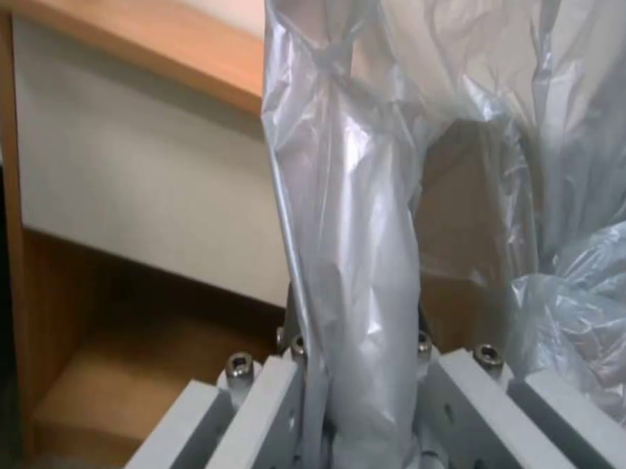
(1) How far away from the viewer does the spot at pixel column 31, row 356 sit?
Solution: 40.3 centimeters
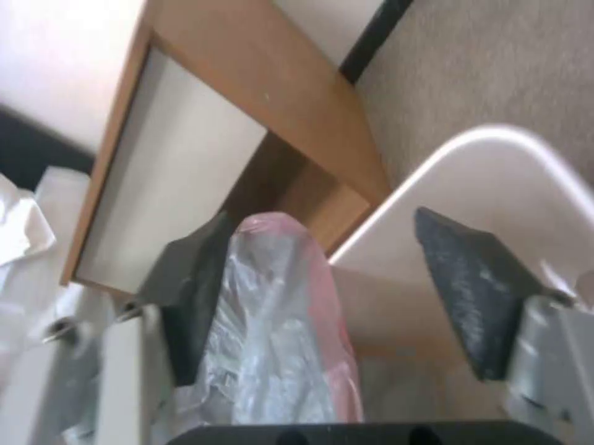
(2) How far away from the viewer does the spot at pixel column 261, row 62 sit?
Solution: 44.3 centimeters
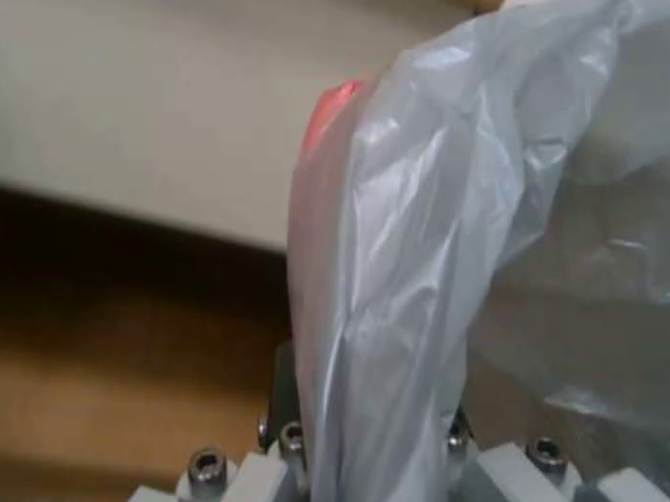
(3) How far away from the viewer does the spot at pixel column 276, row 326 sit?
Solution: 61.1 centimeters
